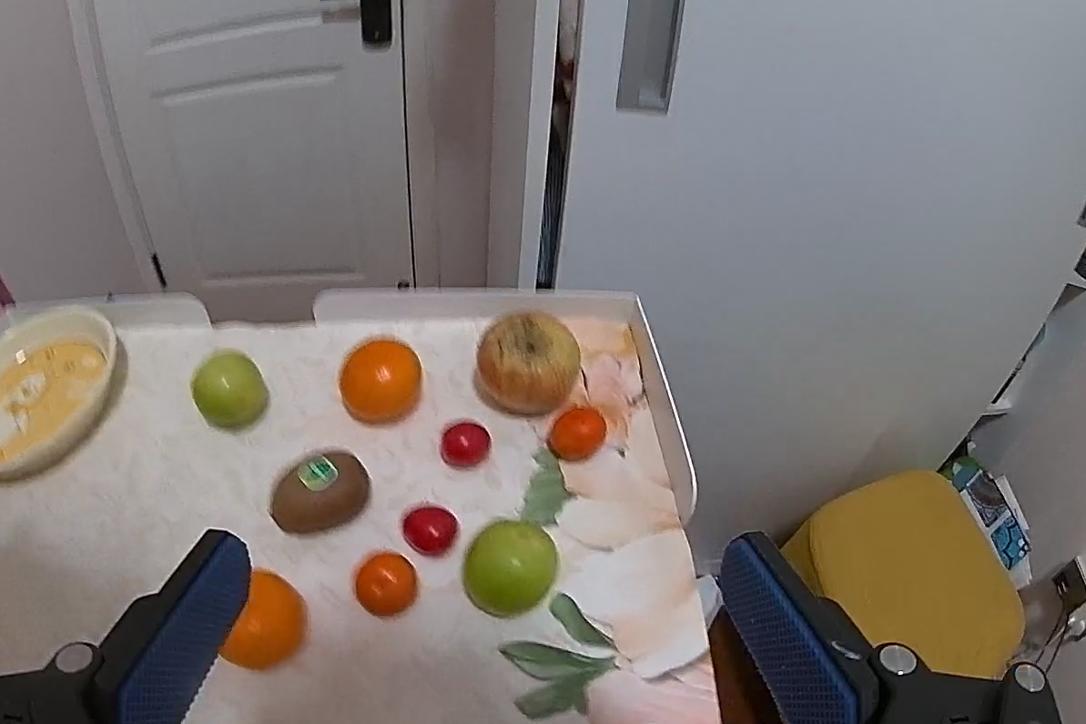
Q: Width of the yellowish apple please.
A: 0.072 metres
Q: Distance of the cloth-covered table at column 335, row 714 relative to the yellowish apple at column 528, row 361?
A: 0.249 metres
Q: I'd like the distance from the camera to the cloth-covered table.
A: 0.251 metres
